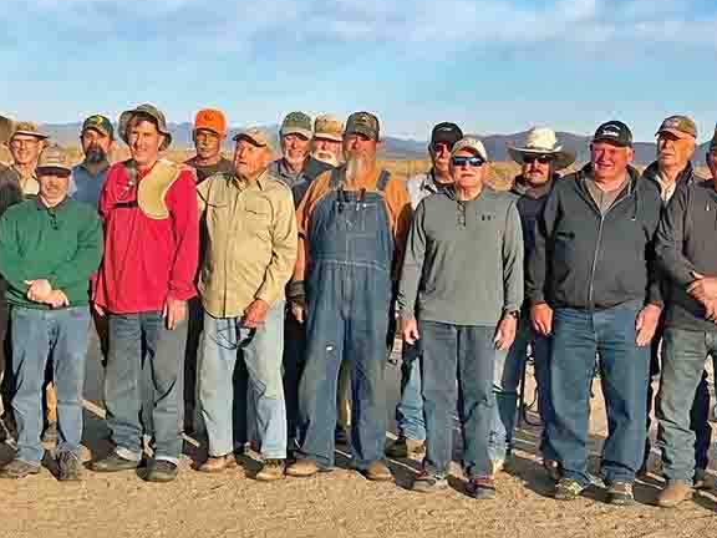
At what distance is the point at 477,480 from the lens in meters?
6.13

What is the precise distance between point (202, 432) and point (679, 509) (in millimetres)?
3016

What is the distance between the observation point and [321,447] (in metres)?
6.38

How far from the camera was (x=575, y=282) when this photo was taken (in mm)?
5958

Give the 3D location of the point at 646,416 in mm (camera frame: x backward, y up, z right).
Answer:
(-6287, -827, 1602)

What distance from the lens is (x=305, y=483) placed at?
6.18 meters

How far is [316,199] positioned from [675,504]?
2586mm

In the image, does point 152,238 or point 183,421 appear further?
point 183,421

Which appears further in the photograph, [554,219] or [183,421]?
[183,421]

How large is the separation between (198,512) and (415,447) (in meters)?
1.85

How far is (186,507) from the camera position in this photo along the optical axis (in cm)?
567

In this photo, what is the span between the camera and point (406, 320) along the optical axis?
6.16 meters

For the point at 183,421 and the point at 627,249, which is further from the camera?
the point at 183,421

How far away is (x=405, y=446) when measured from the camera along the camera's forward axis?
6.94m

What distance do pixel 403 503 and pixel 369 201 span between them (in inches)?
65.6

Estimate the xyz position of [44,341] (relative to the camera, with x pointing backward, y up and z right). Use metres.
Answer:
(-5.97, -0.41, -1.76)

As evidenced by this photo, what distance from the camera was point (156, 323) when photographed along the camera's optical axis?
20.2 feet

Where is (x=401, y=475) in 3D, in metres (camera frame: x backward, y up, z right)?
(-6.48, -1.22, 0.25)

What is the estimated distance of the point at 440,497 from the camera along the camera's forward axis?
6.07 m

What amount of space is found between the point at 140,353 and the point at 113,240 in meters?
0.69

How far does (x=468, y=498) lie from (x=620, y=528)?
823 mm
